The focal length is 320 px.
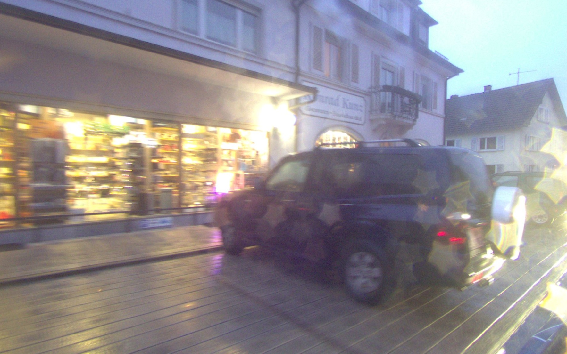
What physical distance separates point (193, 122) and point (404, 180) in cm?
574

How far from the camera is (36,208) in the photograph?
20.3 feet

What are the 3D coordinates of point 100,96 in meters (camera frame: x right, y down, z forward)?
(-3.74, -1.59, 6.57)

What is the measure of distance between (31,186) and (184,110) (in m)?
3.39

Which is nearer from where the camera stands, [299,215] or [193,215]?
[299,215]

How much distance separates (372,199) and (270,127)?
633cm

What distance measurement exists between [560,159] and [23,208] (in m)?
40.2

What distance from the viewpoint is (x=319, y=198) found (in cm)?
420

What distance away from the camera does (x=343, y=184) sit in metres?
4.20

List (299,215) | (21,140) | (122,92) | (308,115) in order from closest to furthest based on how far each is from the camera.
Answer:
(299,215), (21,140), (122,92), (308,115)

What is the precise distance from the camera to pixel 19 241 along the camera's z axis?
18.7 ft

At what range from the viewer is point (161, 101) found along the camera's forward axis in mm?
7403

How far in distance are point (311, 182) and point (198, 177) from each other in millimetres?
5603

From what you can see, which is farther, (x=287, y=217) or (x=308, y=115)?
(x=308, y=115)

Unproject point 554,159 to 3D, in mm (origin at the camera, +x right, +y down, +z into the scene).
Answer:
(25666, -1549, 29829)

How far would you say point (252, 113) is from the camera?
9.15 m

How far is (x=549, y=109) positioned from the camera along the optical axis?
2895 cm

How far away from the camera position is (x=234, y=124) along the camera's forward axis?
8.72 meters

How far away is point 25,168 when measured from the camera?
20.2 feet

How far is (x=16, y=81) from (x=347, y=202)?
6116 mm

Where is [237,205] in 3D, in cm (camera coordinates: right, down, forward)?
(-78, 48, 545)

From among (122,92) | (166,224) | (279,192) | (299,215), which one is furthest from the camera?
(166,224)

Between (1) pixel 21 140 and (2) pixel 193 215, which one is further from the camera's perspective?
(2) pixel 193 215
